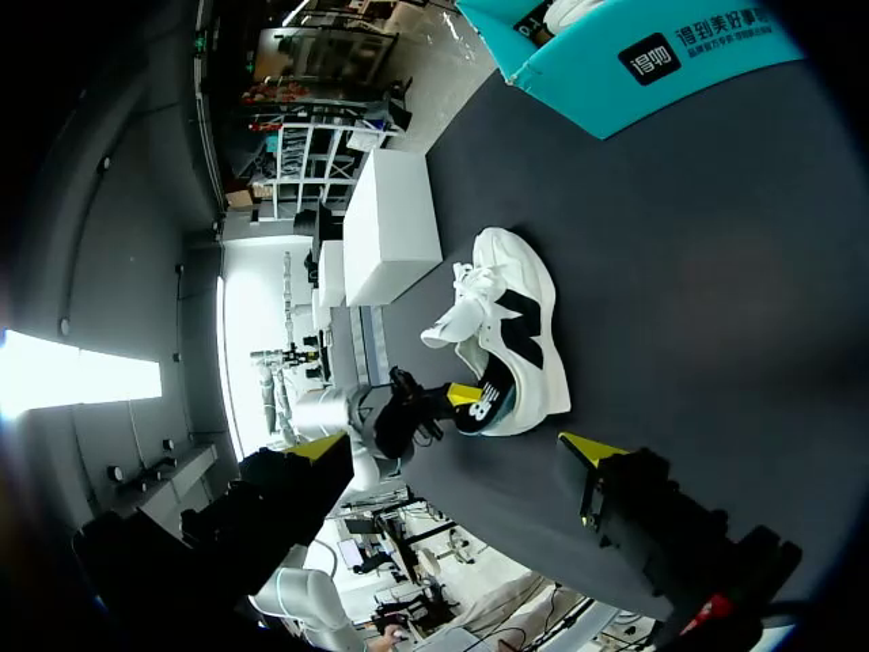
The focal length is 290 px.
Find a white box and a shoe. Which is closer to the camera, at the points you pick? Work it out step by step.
White box: pixel (390, 227), depth ≈ 53.9 cm
Shoe: pixel (498, 319), depth ≈ 34.1 cm
Depths: 34.1 < 53.9
Closer to the camera: shoe
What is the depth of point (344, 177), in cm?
366.8
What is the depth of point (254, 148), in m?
2.128
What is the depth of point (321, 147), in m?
3.211
